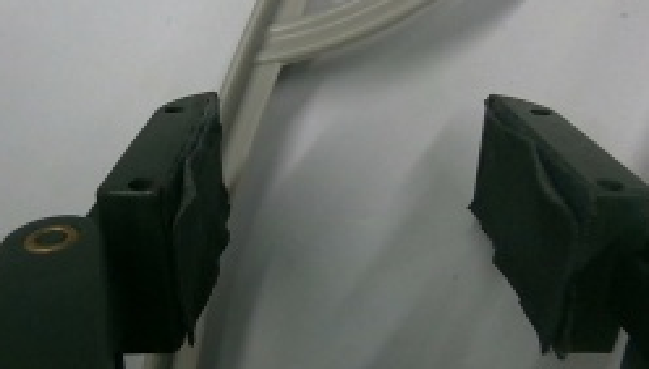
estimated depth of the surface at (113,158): 4.9 in
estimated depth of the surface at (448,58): 4.8 in
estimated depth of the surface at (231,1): 5.3 in
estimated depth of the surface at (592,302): 2.9 in
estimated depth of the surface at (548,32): 4.7 in
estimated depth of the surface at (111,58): 5.4 in
